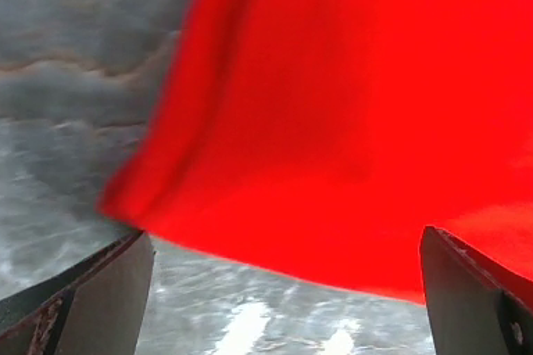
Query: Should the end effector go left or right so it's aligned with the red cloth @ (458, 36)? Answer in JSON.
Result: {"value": "right"}
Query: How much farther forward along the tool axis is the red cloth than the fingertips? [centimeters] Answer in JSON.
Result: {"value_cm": 4.3}
